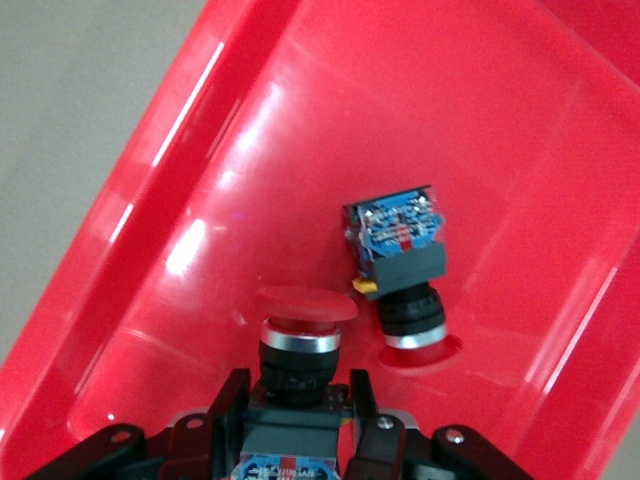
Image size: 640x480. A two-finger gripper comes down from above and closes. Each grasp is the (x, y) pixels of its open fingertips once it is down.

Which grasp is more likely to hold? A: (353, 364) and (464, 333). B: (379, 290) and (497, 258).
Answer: A

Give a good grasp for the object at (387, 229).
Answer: [[305, 286], [459, 248]]

